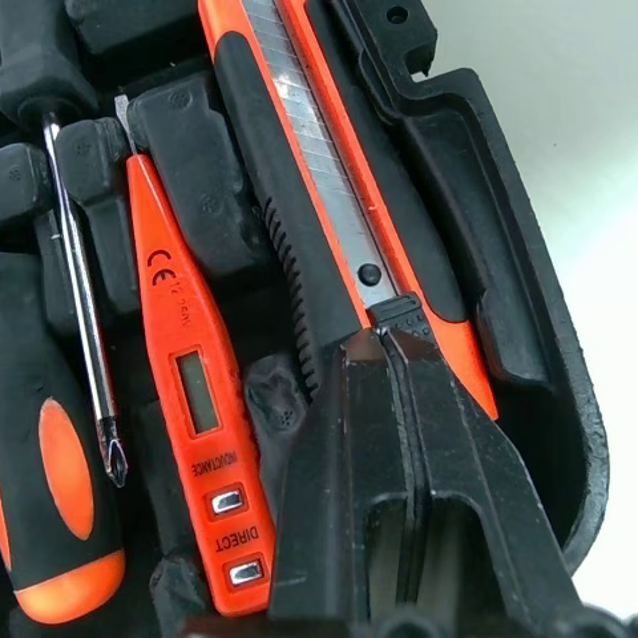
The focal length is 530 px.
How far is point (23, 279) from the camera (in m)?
0.123
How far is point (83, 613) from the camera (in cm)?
10.6
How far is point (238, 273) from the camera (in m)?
0.119
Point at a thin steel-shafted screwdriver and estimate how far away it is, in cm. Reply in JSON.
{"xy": [79, 313], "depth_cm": 12.0}
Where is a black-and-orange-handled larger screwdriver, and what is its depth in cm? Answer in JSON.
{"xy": [27, 439], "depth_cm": 10.9}
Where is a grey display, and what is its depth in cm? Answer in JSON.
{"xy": [198, 392], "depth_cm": 11.1}
